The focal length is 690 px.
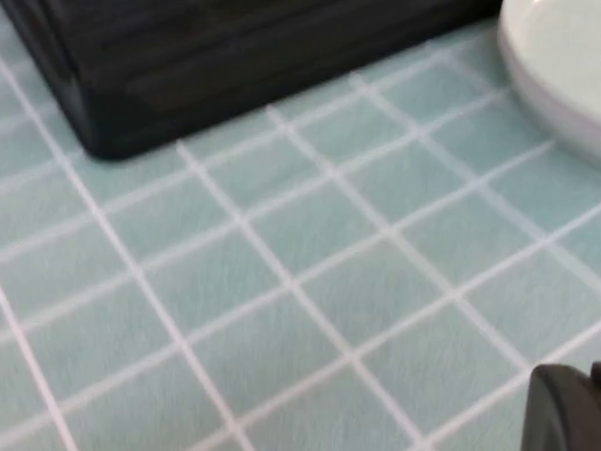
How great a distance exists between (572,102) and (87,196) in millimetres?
209

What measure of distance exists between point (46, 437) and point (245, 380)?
6.7cm

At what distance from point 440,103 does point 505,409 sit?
15.8 centimetres

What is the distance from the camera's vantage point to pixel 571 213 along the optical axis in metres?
0.284

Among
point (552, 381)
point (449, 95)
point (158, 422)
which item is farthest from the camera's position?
point (449, 95)

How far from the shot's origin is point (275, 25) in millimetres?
329

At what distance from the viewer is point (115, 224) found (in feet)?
0.960

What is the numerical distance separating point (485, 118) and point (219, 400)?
7.15 inches

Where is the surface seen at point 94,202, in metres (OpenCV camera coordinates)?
(-0.088, -0.010, 0.303)

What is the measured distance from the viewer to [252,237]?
11.16 inches

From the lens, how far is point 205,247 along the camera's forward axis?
282mm

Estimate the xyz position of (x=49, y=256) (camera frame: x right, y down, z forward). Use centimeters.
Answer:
(-10.0, 1.3, 28.3)

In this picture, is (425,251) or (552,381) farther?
(425,251)

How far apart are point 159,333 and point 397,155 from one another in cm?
13.2

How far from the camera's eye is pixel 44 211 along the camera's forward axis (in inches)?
11.84

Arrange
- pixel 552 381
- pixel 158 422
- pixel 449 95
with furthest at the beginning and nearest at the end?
pixel 449 95
pixel 158 422
pixel 552 381

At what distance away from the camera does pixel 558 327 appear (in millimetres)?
250

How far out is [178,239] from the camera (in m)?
0.285

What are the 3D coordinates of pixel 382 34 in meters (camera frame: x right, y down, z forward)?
(0.042, -0.097, 0.355)

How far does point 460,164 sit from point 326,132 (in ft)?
0.210

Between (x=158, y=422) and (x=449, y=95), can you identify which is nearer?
(x=158, y=422)

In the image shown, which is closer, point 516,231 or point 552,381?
point 552,381

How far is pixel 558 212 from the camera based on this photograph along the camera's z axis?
0.934ft
